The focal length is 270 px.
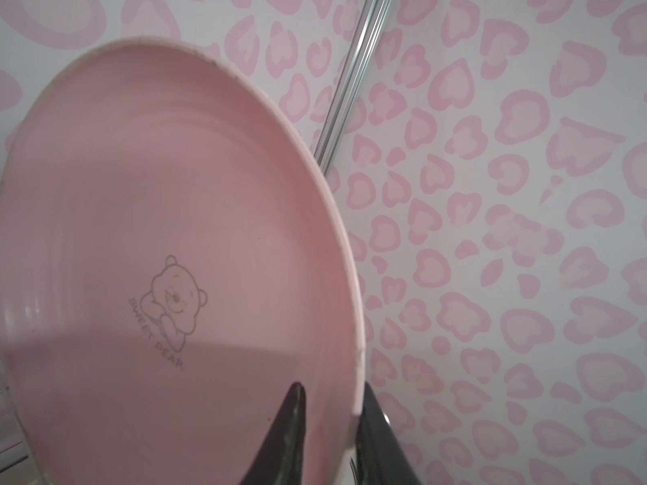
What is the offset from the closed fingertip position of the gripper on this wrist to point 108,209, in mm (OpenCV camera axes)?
(-108, -66, 44)

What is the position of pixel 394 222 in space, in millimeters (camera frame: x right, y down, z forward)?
(141, -38, 536)

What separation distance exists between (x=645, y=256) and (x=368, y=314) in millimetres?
429

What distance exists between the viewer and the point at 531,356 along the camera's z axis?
1.443ft

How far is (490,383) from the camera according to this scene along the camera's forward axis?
18.84 inches

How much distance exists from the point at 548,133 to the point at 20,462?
847 millimetres

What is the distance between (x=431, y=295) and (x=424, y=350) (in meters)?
0.107

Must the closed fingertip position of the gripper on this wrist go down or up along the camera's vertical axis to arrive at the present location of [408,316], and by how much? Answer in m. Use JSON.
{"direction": "down", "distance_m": 0.090}

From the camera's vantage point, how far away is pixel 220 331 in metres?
0.132

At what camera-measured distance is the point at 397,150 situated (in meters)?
0.511

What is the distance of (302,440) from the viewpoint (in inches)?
3.17

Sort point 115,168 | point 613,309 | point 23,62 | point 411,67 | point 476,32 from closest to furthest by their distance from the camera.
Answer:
point 115,168
point 23,62
point 613,309
point 476,32
point 411,67

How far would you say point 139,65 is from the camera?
0.327 feet

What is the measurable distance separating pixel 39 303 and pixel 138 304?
0.174ft

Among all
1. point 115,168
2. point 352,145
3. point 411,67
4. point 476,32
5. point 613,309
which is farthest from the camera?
point 352,145

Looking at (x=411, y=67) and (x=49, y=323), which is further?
(x=411, y=67)

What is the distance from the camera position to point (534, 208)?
412 millimetres

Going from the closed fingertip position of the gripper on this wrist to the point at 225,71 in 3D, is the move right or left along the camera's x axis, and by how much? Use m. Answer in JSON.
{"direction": "left", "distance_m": 0.031}

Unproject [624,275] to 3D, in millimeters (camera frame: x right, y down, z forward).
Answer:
(416, 42, 367)

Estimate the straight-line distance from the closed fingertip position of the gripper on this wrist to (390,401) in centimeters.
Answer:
58.9

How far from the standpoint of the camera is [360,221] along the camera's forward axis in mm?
577

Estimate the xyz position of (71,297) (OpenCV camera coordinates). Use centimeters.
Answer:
(-13.6, 2.8, 14.9)

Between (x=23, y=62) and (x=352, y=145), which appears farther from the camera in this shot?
(x=352, y=145)

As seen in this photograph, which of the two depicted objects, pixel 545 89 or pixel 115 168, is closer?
pixel 115 168

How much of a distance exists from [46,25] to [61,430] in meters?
0.297

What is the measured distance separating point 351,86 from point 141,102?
1.546 feet

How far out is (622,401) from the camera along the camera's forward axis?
0.384 m
